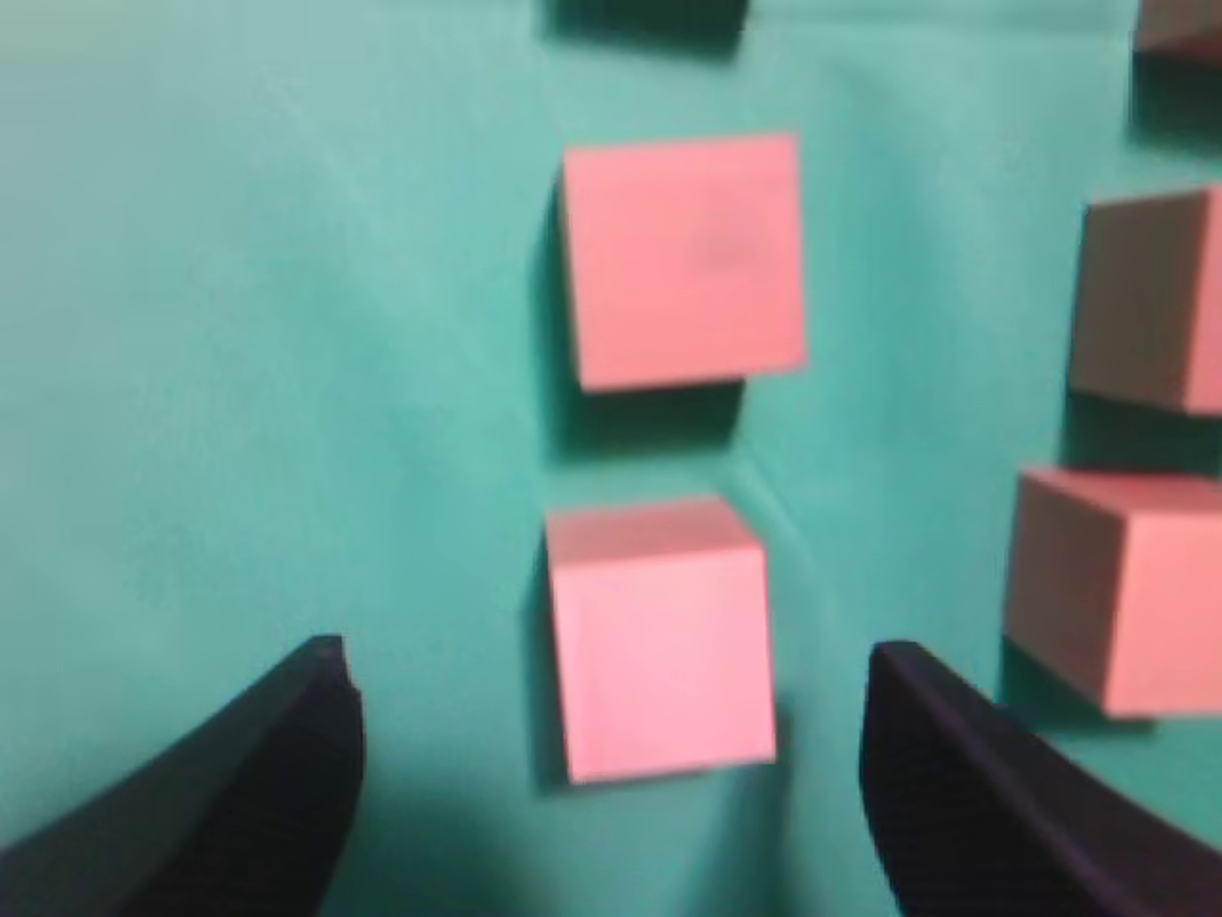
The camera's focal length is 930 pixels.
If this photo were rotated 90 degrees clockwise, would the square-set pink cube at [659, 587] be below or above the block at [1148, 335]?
above
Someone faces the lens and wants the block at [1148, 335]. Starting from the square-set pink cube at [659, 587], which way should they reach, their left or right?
left
